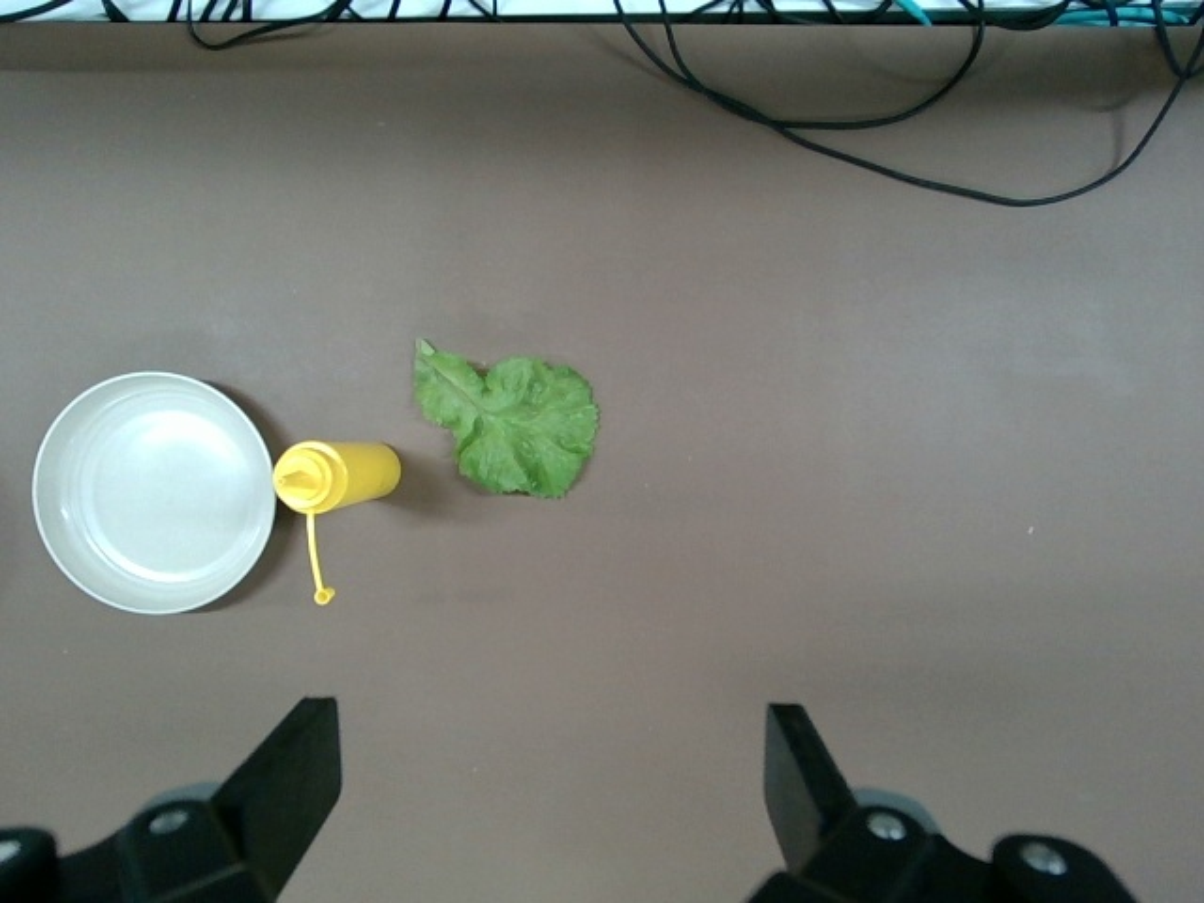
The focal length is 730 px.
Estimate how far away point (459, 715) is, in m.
0.615
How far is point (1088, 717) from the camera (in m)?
0.613
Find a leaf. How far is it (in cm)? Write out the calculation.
Position in the image: (520, 418)
Opposite edges: (423, 411), (594, 437)
Size in the image = sqrt((594 - 423)^2 + (437 - 411)^2) = 173 px
Real size ≈ 14.3 cm
Depth = focal length * real size / size in the image = 730 * 14.3 / 173 = 60.3 cm
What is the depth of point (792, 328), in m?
0.607
